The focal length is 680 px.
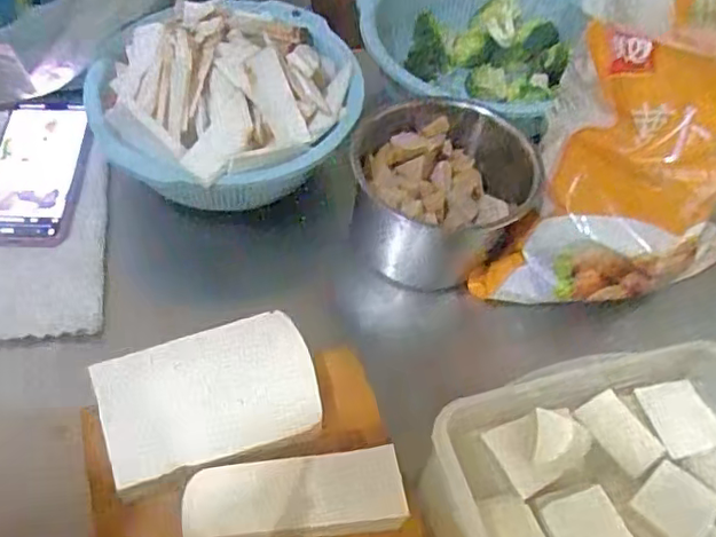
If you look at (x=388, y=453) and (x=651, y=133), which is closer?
(x=388, y=453)

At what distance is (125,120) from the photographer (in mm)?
484

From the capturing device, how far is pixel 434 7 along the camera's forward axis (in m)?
0.689

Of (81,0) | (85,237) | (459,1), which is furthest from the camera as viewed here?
(459,1)

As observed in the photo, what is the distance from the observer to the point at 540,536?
0.379 m

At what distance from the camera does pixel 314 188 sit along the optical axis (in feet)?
1.731

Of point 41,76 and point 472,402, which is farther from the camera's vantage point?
point 41,76

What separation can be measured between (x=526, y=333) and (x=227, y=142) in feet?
0.963

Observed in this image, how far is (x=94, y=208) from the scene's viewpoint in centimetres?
50.9

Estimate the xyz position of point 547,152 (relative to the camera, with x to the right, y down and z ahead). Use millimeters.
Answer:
(131, -82, 515)

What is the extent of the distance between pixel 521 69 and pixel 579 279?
254 mm

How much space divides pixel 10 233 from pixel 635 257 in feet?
1.529

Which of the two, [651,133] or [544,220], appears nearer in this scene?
[651,133]

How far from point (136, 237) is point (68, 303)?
0.247ft

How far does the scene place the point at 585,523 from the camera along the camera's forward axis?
1.255 ft

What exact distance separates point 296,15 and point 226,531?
16.89 inches

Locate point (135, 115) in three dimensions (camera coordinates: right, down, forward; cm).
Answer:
(-16.5, -11.4, 48.7)

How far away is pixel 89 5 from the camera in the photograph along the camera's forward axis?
565 millimetres

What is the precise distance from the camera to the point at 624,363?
41.0cm

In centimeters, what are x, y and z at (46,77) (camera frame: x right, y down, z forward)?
(-26.1, -16.1, 54.0)

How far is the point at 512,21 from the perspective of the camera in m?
0.693

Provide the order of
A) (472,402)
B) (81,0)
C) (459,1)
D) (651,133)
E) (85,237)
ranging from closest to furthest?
(472,402) → (651,133) → (85,237) → (81,0) → (459,1)

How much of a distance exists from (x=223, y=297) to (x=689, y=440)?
0.337 metres
